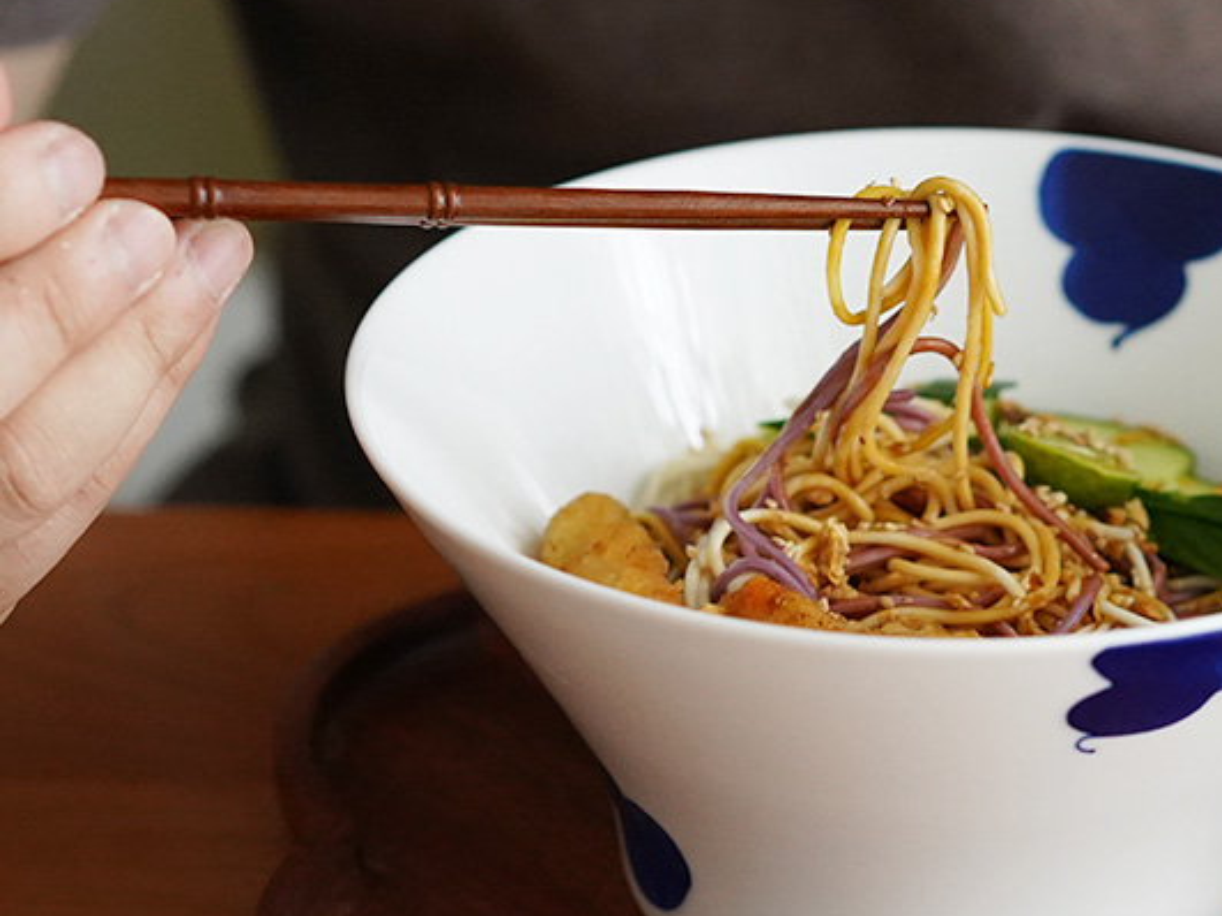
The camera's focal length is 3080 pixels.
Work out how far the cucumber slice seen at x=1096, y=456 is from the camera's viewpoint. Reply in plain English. From where the picture was taken, the cucumber slice seen at x=1096, y=456 is about 60.0 cm away.
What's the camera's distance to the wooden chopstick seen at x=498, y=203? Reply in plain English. The wooden chopstick seen at x=498, y=203 lies at roughly 51.8 cm from the camera.
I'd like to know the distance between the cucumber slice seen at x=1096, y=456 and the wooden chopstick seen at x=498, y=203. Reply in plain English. The straight-line distance between the cucumber slice seen at x=1096, y=456 and the wooden chopstick seen at x=498, y=203 is 13.9 cm.
